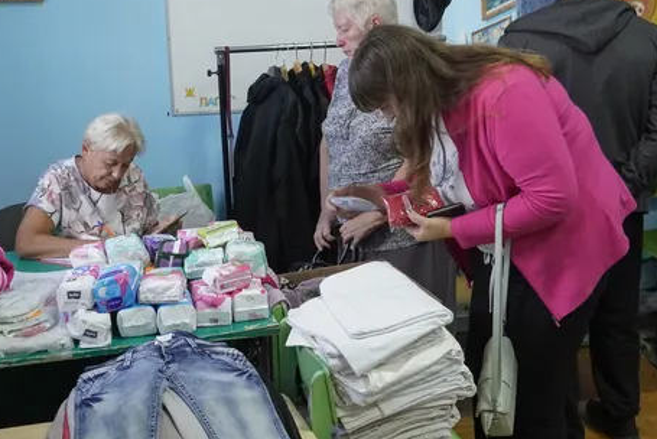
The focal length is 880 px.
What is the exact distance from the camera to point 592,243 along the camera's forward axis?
2091 millimetres

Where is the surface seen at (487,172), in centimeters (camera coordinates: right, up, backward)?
(37, 11, -206)

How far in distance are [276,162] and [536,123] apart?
5.46 feet

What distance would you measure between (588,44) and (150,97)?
1.93 m

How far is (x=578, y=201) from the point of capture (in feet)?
6.78

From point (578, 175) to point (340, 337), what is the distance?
0.68 metres

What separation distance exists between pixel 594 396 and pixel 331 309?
70.4 inches

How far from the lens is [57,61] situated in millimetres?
3617

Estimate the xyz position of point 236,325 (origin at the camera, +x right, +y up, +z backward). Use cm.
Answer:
(-22, -25, -205)

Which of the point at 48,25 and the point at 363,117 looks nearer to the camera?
the point at 363,117

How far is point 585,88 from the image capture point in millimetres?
2597

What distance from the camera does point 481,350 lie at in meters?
2.37

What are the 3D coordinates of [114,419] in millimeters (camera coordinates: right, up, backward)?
(-394, -369, -1605)

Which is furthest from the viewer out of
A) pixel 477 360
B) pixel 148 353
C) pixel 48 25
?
pixel 48 25

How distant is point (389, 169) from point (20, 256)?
1172mm

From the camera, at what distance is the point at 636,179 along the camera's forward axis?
268 cm

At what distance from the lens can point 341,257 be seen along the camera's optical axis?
2.83 meters

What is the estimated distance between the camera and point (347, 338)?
1873mm

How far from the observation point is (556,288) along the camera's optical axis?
6.90 feet

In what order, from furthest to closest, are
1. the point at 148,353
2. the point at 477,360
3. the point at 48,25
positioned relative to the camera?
the point at 48,25
the point at 477,360
the point at 148,353

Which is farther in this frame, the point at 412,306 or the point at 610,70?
the point at 610,70

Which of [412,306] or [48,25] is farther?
[48,25]

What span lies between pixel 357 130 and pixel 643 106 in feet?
2.78
